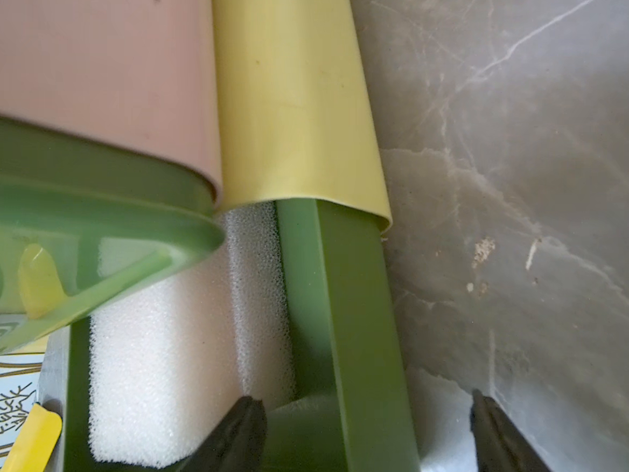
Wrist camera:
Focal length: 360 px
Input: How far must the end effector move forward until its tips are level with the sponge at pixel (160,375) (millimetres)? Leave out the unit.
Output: 24
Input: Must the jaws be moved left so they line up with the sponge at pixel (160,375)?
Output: Yes
